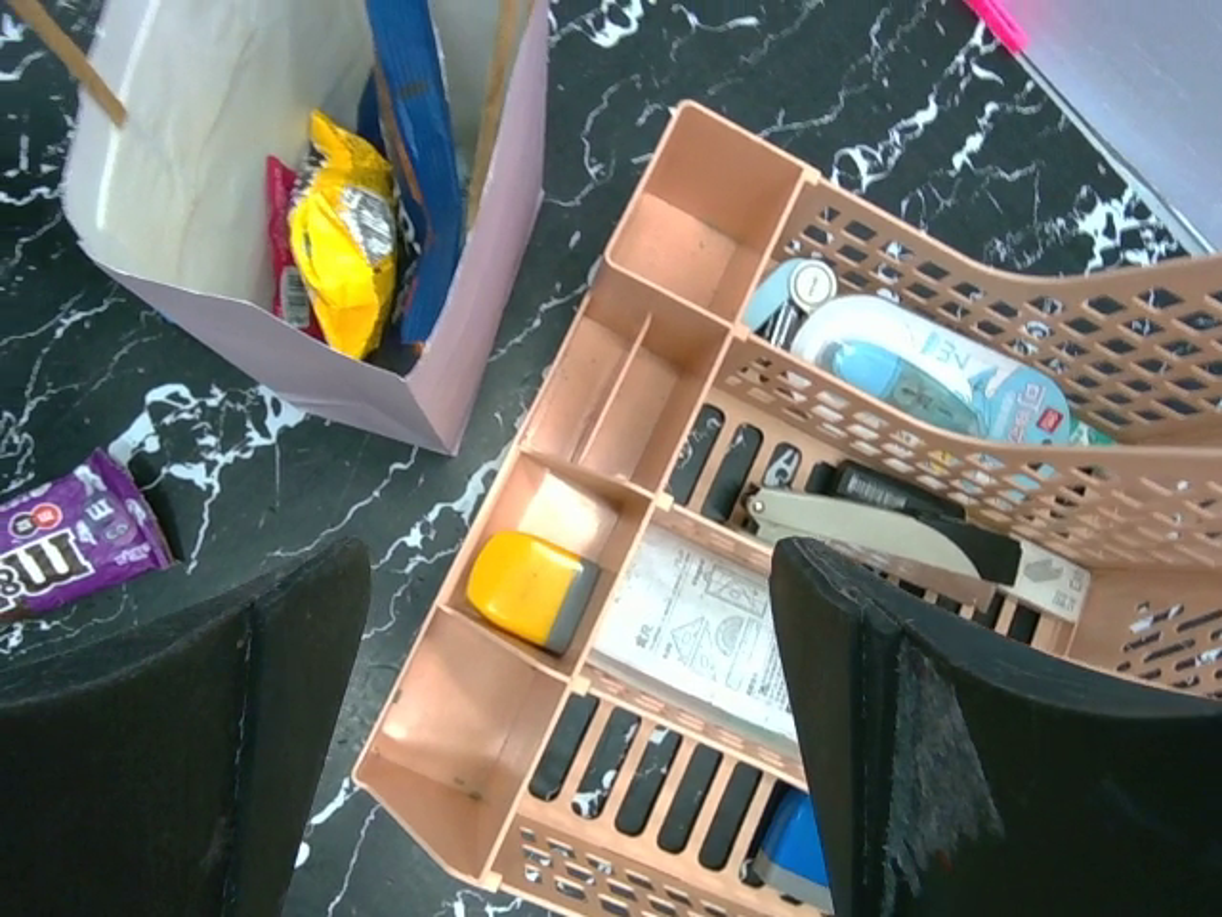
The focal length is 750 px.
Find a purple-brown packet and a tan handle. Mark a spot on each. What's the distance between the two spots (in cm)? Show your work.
Purple-brown packet: at (83, 533), depth ≈ 33.1 cm
Tan handle: at (62, 52), depth ≈ 15.6 cm
Difference across the image ≈ 16.8 cm
Depth difference = 33.1 − 15.6 = 17.5 cm
Distance = √(difference across the image² + depth difference²) = √(16.8² + 17.5²) = 24.3 cm
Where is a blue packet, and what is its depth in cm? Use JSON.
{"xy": [413, 109], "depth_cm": 21.9}
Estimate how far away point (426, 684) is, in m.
0.363
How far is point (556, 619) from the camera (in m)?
0.328
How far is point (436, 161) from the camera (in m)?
0.219
